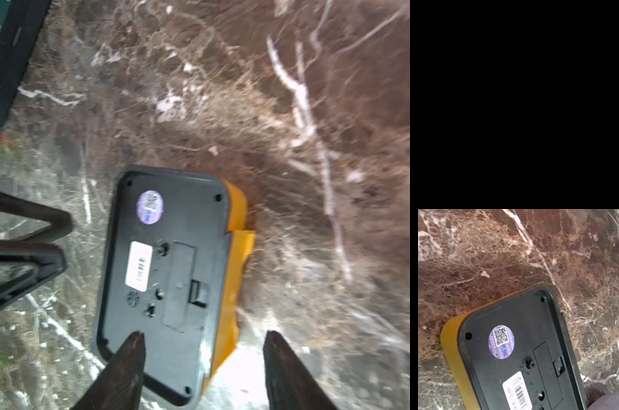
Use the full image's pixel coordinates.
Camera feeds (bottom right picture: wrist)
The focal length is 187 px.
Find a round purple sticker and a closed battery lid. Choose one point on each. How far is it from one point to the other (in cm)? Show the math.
Round purple sticker: at (502, 340), depth ≈ 13.8 cm
Closed battery lid: at (547, 375), depth ≈ 16.3 cm
Gap across the image ≈ 5.0 cm
Depth gap = 16.3 - 13.8 = 2.5 cm
Total distance = √(gap across the image² + depth gap²) = √(5.0² + 2.5²) = 5.6 cm
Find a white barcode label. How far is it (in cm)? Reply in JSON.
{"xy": [520, 396], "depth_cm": 14.5}
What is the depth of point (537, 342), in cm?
15.8
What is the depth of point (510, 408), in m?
0.139
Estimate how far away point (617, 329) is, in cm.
31.0
